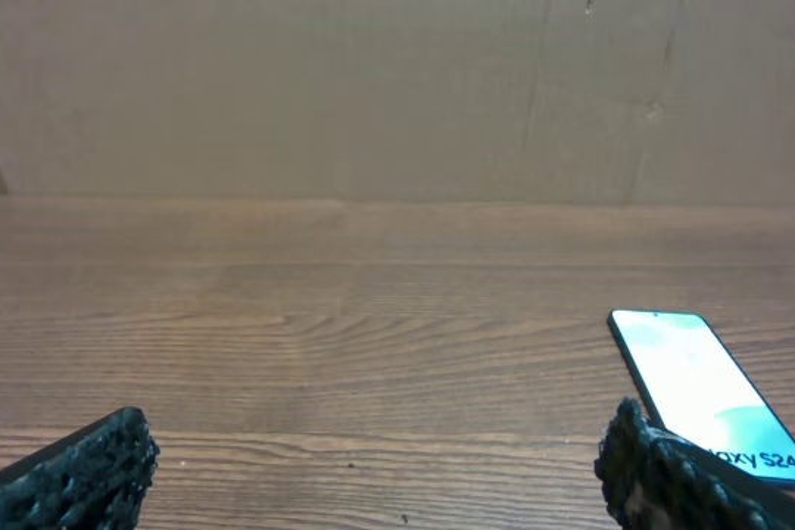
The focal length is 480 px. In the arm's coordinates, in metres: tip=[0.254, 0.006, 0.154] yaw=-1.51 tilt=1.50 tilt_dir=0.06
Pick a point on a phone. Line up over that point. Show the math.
Phone: at (705, 404)
Going straight down, the gripper lands: below the picture
Gap right in the picture ≈ 0.215 m
Gap up in the picture ≈ 0.160 m
Picture right, in the arm's axes = (cos(yaw), sin(yaw)) = (cos(-1.51), sin(-1.51)) = (0.061, -0.998)
Picture up, in the arm's axes = (-sin(yaw), cos(yaw)) = (0.998, 0.061)
Move = gap right × picture right + gap up × picture up = 0.215 × (0.061, -0.998) + 0.160 × (0.998, 0.061) = (0.173, -0.205) m
Target = tip + move = (0.254, 0.006) + (0.173, -0.205) = (0.427, -0.199) m
Distance to move = √(0.173² + (-0.205)²) = 0.268 m
Already lined up (within 0.02 m)? 0.268 ≥ 0.02, so no
